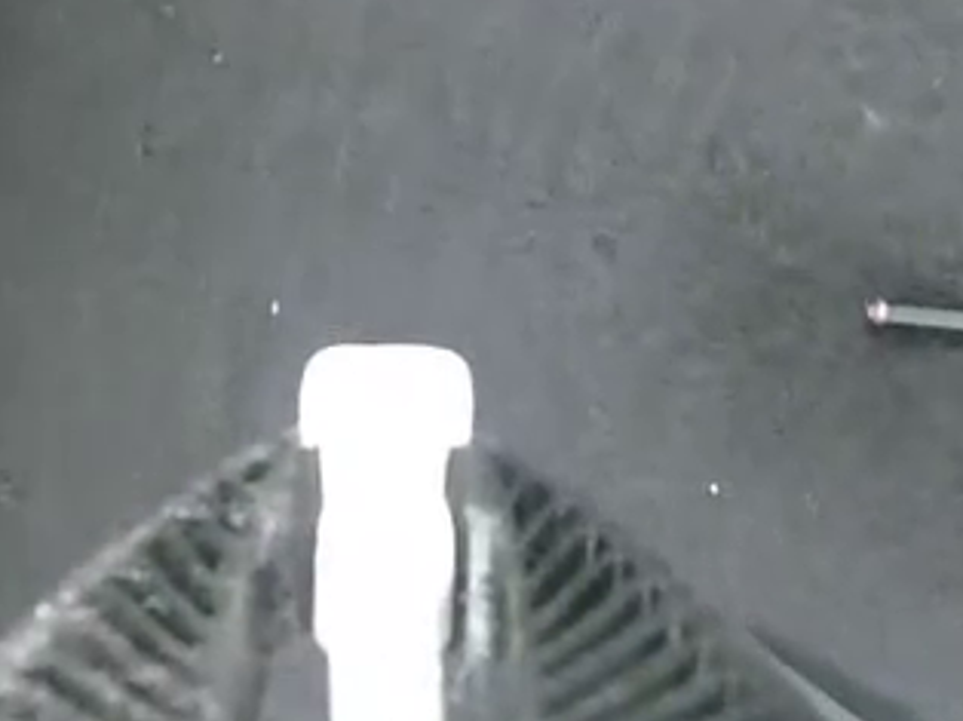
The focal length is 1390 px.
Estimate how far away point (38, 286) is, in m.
0.182
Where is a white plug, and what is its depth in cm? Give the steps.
Pixel: (384, 412)
Opposite edges: (317, 582), (452, 582)
Size in the image = 452 − 317 = 135 px
Real size ≈ 1.2 cm
Distance from the camera = focal length × real size / size in the image = 1390 × 1.2 / 135 = 12.4 cm
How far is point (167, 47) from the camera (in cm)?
17.5
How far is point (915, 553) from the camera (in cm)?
19.0
